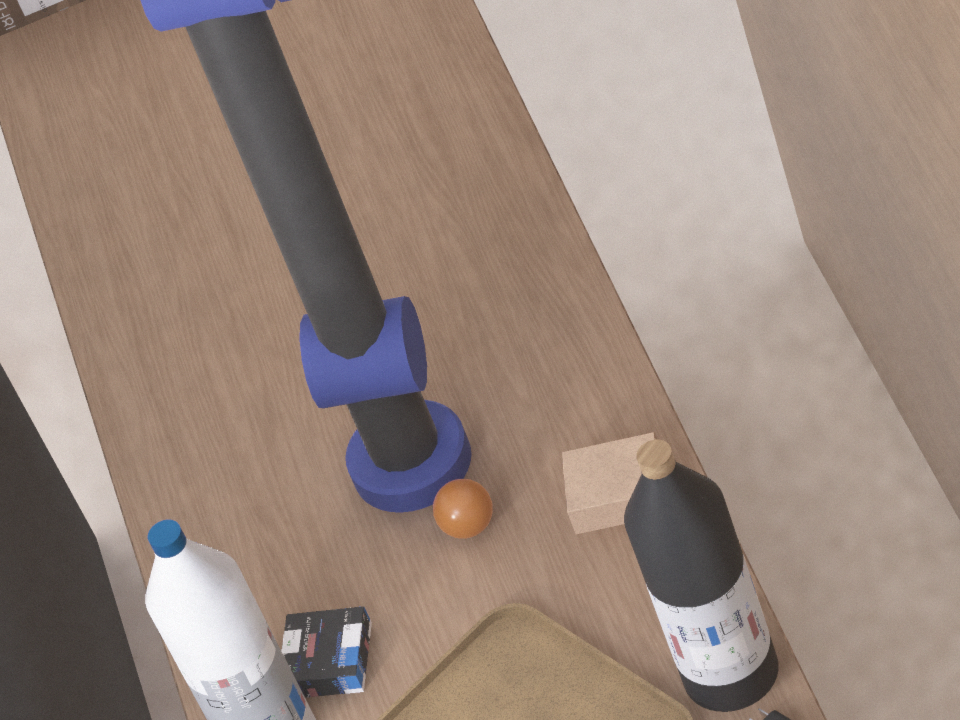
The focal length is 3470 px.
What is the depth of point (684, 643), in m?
3.03
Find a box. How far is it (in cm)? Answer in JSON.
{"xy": [328, 650], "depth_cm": 322.5}
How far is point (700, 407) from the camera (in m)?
4.48
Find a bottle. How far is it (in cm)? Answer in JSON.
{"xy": [699, 583], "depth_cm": 295.9}
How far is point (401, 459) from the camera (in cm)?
332.5
